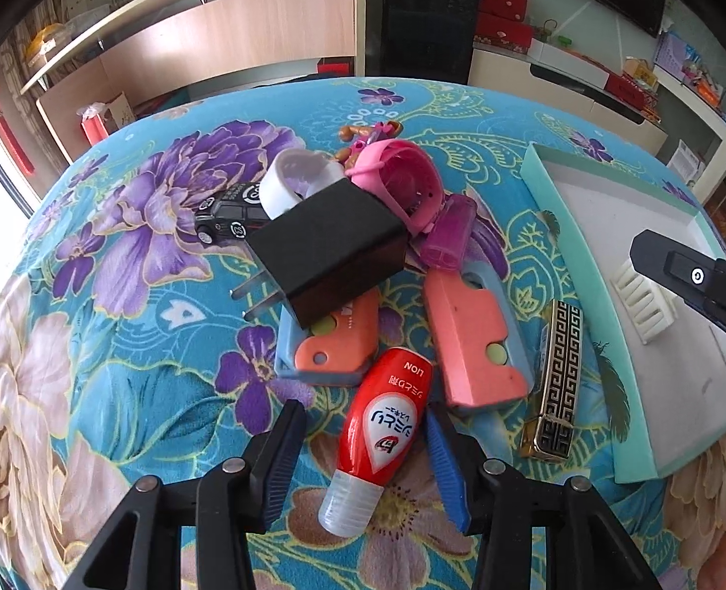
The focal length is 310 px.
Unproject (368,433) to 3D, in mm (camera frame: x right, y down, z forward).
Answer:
(2, 48, 98)

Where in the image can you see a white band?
(291, 179)

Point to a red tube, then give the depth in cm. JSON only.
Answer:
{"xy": [384, 425], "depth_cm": 9.9}

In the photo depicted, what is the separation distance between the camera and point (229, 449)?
0.106 meters

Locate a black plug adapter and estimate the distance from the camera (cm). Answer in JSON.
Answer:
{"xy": [328, 254], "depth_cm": 10.5}

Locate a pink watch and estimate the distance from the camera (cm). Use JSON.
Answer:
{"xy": [400, 177], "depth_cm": 15.8}

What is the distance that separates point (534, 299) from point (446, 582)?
14.9cm

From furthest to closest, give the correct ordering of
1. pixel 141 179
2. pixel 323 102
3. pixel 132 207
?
pixel 323 102
pixel 141 179
pixel 132 207

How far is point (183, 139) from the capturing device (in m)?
0.244

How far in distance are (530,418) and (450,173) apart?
0.171m

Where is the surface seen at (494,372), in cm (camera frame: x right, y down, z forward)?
(5.3, 3.0, 11.1)

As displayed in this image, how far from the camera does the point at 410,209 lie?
0.174 metres

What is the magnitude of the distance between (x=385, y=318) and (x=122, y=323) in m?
0.152

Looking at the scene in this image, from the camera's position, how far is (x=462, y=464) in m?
0.075

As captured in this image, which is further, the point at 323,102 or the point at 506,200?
the point at 323,102

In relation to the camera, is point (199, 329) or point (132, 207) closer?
point (199, 329)

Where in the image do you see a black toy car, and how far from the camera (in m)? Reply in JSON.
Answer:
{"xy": [226, 216], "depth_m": 0.154}

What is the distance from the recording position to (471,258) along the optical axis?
166mm

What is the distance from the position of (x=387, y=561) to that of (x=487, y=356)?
0.094 metres

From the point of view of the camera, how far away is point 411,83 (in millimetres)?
283

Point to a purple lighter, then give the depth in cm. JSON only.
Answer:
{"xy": [447, 234], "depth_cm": 14.6}

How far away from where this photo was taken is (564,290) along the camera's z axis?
15.4 cm

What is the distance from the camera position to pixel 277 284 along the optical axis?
0.100m
